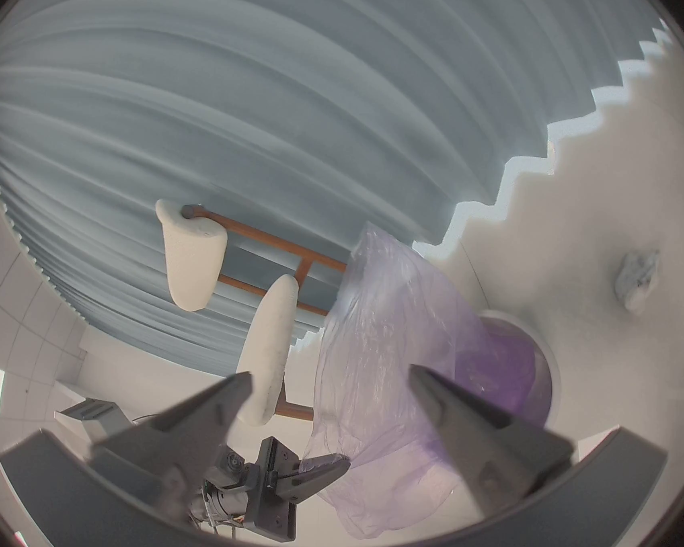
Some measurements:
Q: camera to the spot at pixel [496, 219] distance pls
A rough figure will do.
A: It's about 53 cm away.
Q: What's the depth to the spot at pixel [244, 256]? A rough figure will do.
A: It's roughly 73 cm from the lens.
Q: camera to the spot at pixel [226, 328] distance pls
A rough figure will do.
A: 126 cm, roughly.
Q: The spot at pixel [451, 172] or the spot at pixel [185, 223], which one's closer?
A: The spot at pixel [185, 223], I think.
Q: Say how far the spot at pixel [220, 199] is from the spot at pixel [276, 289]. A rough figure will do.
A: 30 cm
